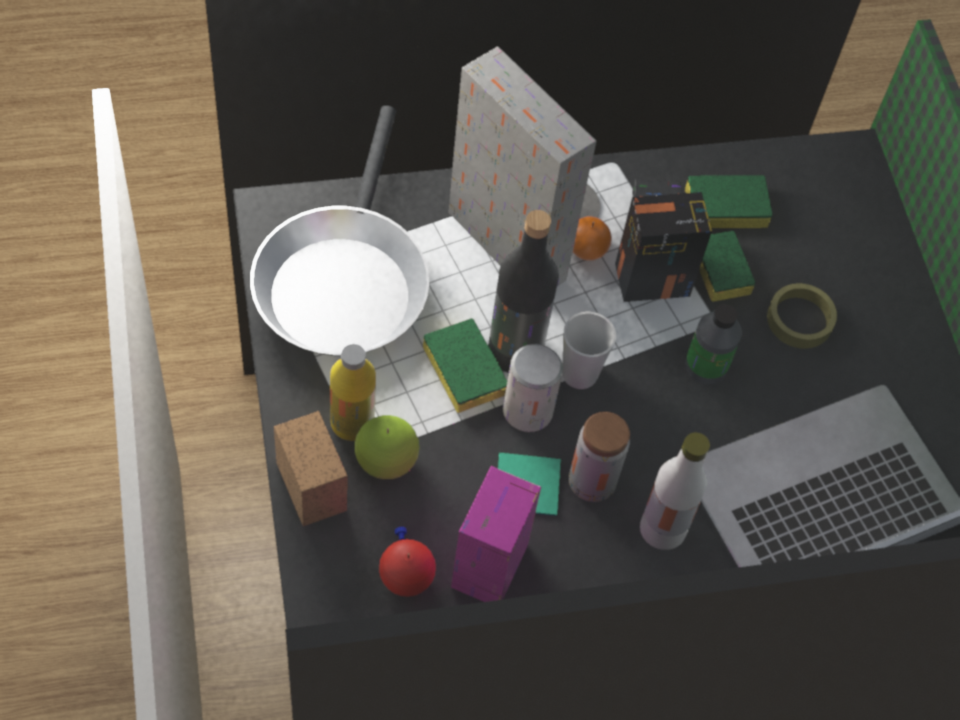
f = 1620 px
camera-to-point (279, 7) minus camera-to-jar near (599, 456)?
About 1.0 ft.
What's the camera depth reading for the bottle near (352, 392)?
About 6.6 ft.
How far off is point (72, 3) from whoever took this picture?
About 11.8 ft.
